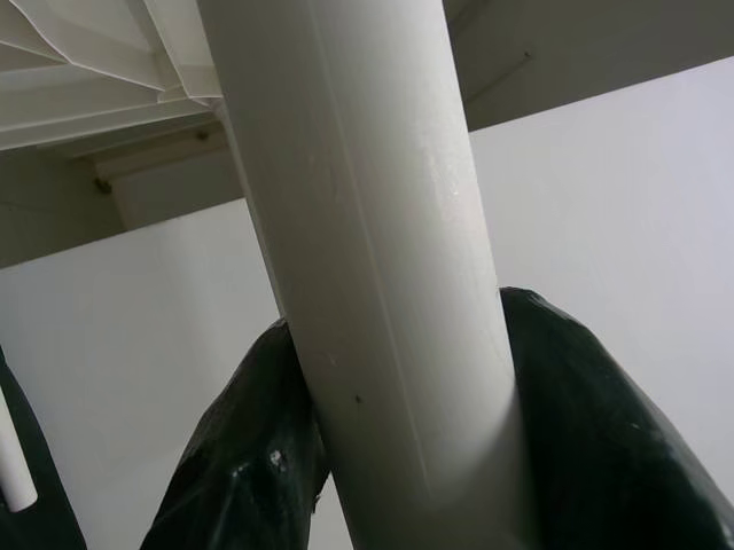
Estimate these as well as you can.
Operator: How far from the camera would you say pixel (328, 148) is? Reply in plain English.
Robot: Depth: 6.0 cm.
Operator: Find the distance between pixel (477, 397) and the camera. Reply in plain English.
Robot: 6.4 cm.
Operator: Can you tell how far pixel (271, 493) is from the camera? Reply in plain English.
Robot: About 6.0 cm.
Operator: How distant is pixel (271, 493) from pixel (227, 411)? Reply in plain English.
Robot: Close to 1.3 cm.
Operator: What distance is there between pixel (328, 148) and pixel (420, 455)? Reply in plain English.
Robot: That's roughly 4.3 cm.
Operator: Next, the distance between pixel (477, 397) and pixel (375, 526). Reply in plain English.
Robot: The distance is about 2.7 cm.
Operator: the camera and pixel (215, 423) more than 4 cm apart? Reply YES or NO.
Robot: YES
